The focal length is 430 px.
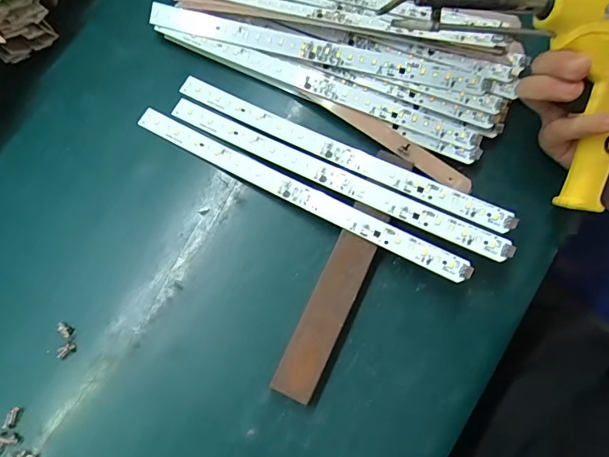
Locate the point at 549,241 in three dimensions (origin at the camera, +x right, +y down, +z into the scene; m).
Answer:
(0.193, 0.011, 0.344)

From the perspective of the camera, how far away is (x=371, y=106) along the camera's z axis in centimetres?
35.8

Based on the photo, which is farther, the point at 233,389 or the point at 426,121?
the point at 426,121

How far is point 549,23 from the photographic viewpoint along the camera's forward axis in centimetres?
28.8

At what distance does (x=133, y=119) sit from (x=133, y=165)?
0.042 metres

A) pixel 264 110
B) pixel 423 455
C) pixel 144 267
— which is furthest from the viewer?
pixel 264 110

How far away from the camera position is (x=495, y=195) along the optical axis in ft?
1.146

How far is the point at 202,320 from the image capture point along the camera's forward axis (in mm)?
318

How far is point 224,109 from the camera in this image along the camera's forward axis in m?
0.368

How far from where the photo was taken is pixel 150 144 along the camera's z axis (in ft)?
1.185

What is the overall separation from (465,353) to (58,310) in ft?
0.993

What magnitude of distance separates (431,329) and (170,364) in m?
0.192

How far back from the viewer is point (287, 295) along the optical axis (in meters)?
0.324

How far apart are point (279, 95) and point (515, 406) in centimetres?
35.2

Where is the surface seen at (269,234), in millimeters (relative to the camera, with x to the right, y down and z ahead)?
(-27, 5, 337)

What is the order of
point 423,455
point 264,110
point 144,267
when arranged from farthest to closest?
1. point 264,110
2. point 144,267
3. point 423,455

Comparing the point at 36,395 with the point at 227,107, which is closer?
the point at 36,395

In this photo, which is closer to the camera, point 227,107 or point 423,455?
point 423,455

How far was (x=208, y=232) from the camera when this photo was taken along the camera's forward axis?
33.9 cm

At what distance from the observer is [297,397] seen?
11.29 inches

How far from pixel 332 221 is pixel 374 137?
0.271ft

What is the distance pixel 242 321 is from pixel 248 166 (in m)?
0.122

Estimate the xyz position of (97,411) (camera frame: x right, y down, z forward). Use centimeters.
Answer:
(-14.6, 12.9, 29.8)
